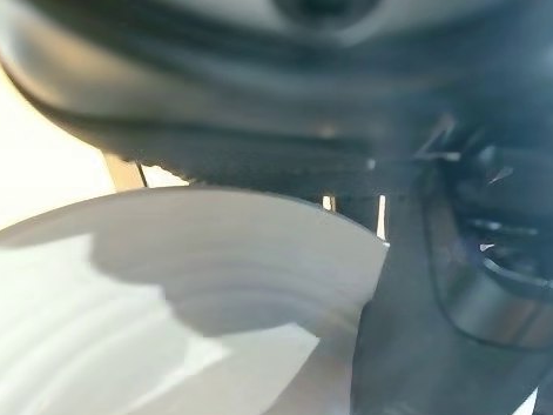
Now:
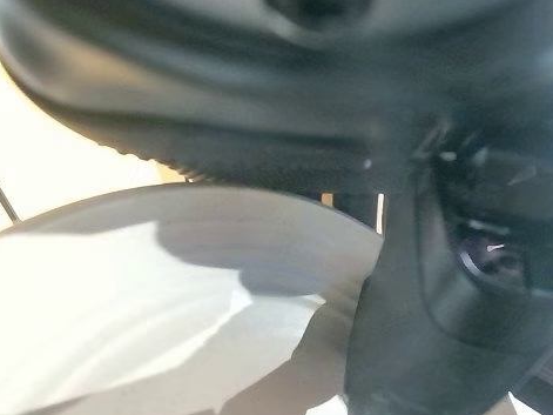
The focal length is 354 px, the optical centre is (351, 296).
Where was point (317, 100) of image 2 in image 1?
moved
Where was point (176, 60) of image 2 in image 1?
moved
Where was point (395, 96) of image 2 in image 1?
moved
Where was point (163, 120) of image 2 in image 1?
moved
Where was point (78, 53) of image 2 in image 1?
moved
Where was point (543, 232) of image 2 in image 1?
on the gripper
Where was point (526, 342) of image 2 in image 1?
on the gripper
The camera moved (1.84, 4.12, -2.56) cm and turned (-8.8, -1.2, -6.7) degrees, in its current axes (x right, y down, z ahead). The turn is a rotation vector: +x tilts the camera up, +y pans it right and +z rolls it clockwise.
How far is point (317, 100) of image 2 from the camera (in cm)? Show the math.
Match in image 1: it moved, so can't triangulate
Estimated depth ≈ 6.1 cm
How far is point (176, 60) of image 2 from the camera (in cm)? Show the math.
Match in image 1: it moved, so can't triangulate
Estimated depth ≈ 5.7 cm
